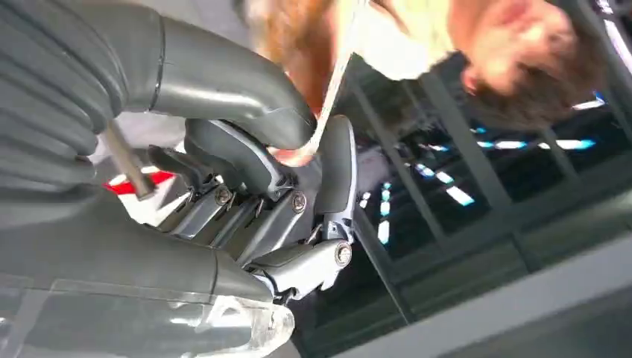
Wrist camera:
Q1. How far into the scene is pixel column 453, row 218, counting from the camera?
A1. approximately 3.19 m

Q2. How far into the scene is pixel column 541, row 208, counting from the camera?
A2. approximately 2.94 m

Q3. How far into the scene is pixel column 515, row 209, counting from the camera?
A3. approximately 3.01 m

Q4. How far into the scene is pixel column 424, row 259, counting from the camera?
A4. approximately 3.27 m

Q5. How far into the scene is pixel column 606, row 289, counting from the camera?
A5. approximately 2.55 m

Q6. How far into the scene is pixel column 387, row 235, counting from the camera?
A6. approximately 3.39 m

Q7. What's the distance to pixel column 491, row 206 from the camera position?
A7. approximately 3.08 m

